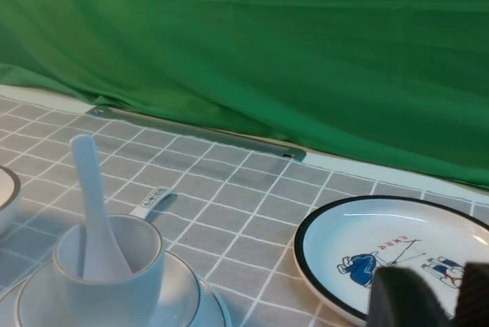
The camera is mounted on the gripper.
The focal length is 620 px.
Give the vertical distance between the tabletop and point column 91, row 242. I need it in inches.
Its height is 3.3 inches.
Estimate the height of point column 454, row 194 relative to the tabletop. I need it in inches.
Its height is 0.0 inches.
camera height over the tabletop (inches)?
It's 13.6 inches up.
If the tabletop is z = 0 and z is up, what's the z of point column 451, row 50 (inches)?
Its height is 5.4 inches.
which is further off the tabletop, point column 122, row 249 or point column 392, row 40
It's point column 392, row 40.
